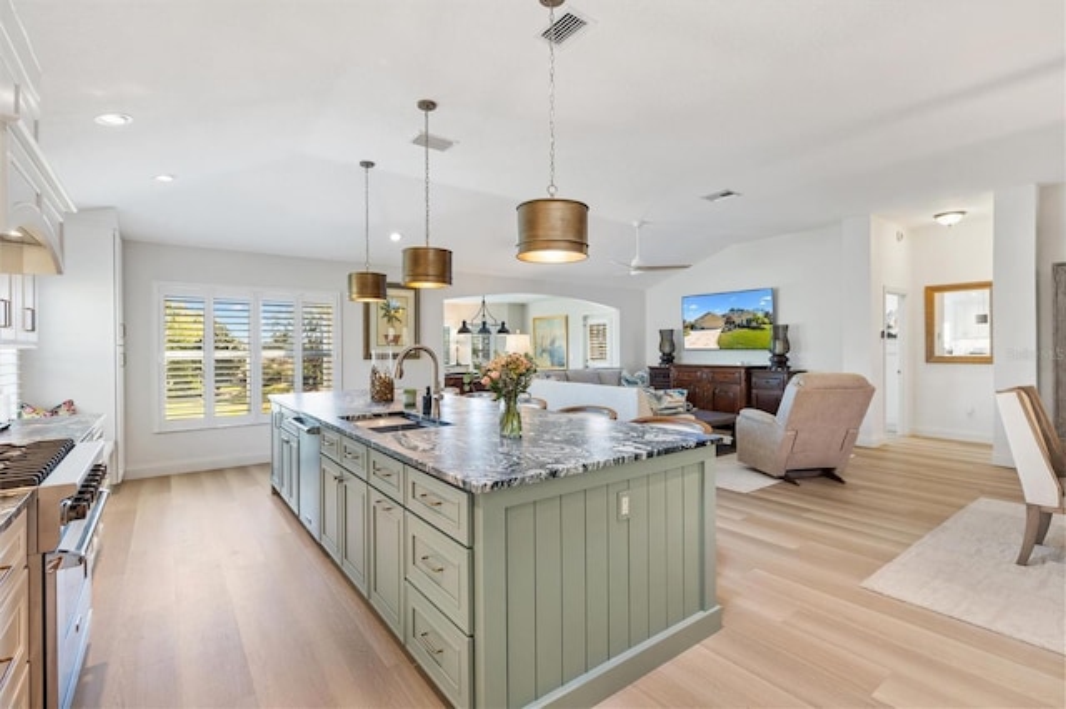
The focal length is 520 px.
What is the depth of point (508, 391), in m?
2.357
